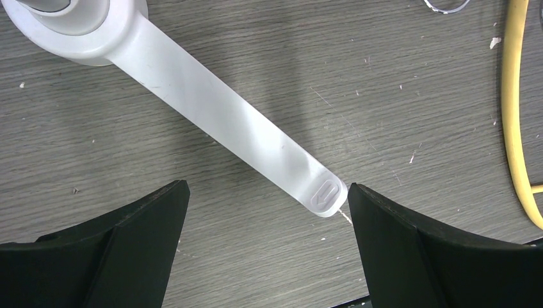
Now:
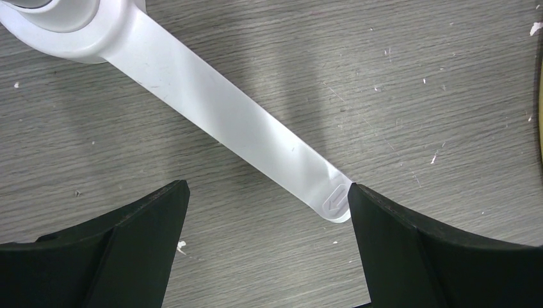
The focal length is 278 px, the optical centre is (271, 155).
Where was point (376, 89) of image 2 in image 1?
[358, 94]
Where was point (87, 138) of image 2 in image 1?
[87, 137]
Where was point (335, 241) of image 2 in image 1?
[323, 238]
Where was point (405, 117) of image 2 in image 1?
[385, 120]
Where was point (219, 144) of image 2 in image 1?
[214, 142]
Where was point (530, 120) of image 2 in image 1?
[495, 123]
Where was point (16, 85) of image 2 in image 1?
[21, 85]
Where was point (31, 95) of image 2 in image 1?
[35, 95]
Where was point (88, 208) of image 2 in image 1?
[85, 205]
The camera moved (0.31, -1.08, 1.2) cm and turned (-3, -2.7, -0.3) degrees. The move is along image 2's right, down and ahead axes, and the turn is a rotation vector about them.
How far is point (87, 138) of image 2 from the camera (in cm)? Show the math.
In image 1: (87, 137)
Lens distortion: small
Corrected for the turn = (87, 137) rotated by (3, 2.7, 0.3) degrees = (105, 122)
Shift in x = 105 - 87 = 18 px
Pixels from centre = 105 - 271 = -166 px
Depth = (focal length * move right - pixels from centre * move ahead) / shift = (278 * 0.31 - (-166) * 1.2) / 18 = (86.18 - (-199.2)) / 18 = 285.38 / 18 = 15.9 cm
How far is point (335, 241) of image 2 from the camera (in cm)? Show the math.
In image 1: (323, 238)
Lens distortion: small
Corrected for the turn = (323, 238) rotated by (3, 2.7, 0.3) degrees = (335, 223)
Shift in y = 223 - 241 = -18 px
Pixels from centre = 223 - 155 = 68 px
Depth = (focal length * move down - pixels from centre * move ahead) / shift = (278 * (-1.08) - 68 * 1.2) / (-18) = (-300.24 - 81.6) / (-18) = -381.84 / (-18) = 21.2 cm
